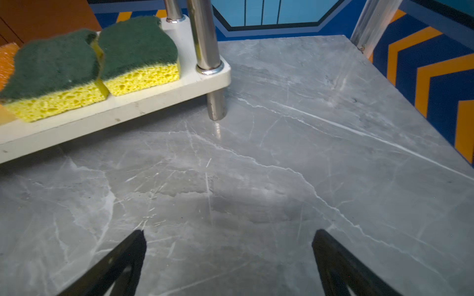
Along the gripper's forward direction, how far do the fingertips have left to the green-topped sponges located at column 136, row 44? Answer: Around 12.2 cm to go.
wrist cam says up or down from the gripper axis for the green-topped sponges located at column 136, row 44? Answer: It's up.
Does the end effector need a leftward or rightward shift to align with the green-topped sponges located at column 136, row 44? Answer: I'd say left.
